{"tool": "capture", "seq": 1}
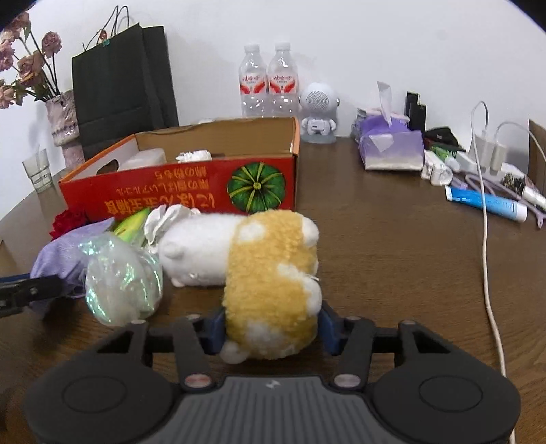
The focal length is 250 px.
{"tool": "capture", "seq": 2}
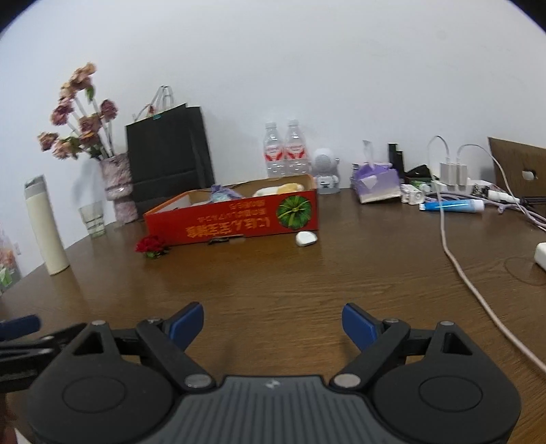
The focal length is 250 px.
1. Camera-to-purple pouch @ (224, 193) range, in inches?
Around 20.5 inches.
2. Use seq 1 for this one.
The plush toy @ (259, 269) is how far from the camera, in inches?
Around 4.7 inches.
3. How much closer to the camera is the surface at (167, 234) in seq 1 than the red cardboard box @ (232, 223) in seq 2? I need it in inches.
10.1 inches.
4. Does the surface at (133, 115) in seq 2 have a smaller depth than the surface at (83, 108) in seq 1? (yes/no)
No.
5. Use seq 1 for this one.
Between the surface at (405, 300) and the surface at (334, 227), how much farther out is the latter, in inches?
Around 3.3 inches.
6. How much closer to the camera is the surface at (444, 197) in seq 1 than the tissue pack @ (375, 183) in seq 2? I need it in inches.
8.4 inches.
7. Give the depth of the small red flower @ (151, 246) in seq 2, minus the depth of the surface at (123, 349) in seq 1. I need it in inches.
13.3 inches.
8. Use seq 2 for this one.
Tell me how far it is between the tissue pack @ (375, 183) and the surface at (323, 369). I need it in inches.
Around 18.0 inches.
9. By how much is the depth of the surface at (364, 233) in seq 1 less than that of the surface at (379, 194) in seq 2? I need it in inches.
11.4 inches.
